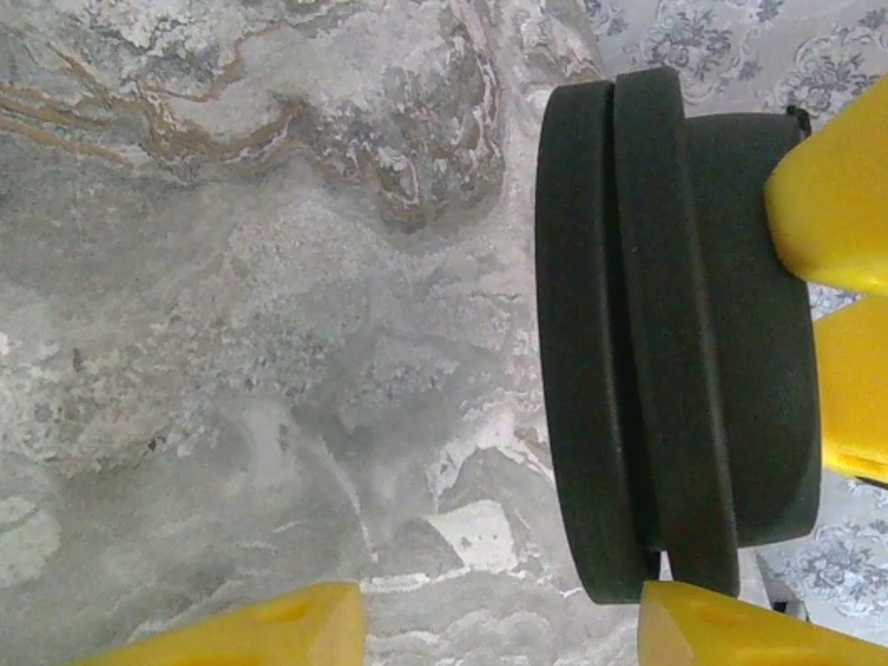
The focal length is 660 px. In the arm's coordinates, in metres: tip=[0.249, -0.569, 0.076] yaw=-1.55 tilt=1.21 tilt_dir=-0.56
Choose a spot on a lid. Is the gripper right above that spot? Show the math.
Lid: at (668, 337)
Going straight down, the gripper lands at: (268, 632)
Gap right in the image ≈ -0.008 m (measured parallel to the ground, though from here the point appears right of the landing spot)
Gap up in the image ≈ 0.032 m
Image right, in the arm's axes = (cos(yaw), sin(yaw)) = (cos(-1.55), sin(-1.55)) = (0.021, -1.000)
Image up, in the arm's axes = (-sin(yaw), cos(yaw)) = (1.000, 0.021)
Move = gap right * image right + gap up * image up = -0.008 * (0.021, -1.000) + 0.032 * (1.000, 0.021) = (0.032, 0.009) m
Target = tip + move = (0.249, -0.569) + (0.032, 0.009) = (0.281, -0.560) m
Length of the move = sqrt(0.032^2 + 0.009^2) = 0.033 m
Lined up (within 0.02 m)? 0.033 >= 0.02, so no
